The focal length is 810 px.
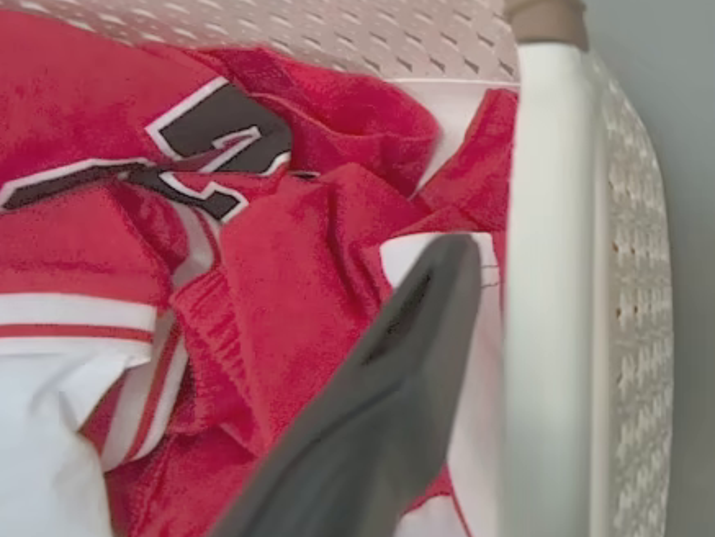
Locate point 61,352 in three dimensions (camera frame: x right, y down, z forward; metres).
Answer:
(-0.071, 0.020, 0.235)

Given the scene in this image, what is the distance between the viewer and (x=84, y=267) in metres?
0.24

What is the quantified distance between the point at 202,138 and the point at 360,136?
0.04 metres

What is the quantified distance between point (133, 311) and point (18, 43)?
0.240ft

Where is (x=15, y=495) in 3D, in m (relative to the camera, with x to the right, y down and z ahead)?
(-0.084, 0.058, 0.246)

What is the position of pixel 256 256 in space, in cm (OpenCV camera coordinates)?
(-2.3, -0.3, 21.7)

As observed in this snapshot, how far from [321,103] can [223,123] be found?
2.7 centimetres

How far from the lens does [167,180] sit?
0.807 ft

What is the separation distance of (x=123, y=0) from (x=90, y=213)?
0.06 m

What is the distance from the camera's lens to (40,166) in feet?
0.78

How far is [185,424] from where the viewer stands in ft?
0.82

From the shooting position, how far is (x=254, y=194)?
0.783 ft

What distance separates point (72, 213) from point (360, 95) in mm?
80

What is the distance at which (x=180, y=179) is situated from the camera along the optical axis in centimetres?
24.5

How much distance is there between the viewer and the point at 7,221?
23.9cm

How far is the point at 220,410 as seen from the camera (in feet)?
0.79

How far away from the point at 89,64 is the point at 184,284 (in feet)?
0.20

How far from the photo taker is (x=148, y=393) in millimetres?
244
